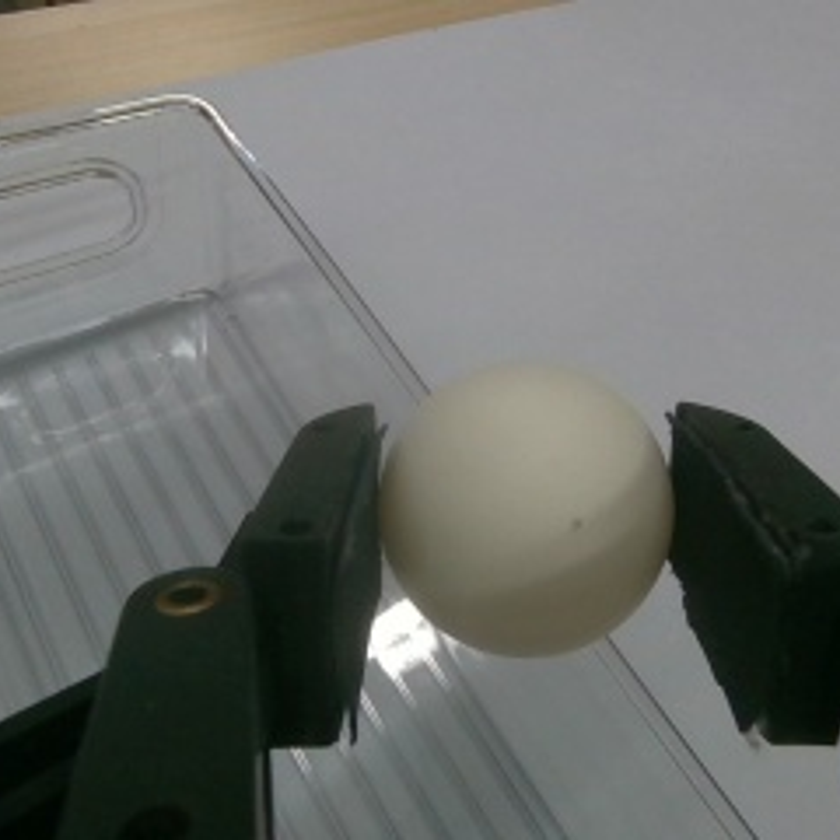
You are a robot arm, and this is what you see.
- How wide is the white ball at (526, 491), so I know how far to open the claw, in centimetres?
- 3.5 centimetres
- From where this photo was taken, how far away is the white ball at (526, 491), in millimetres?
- 85 millimetres
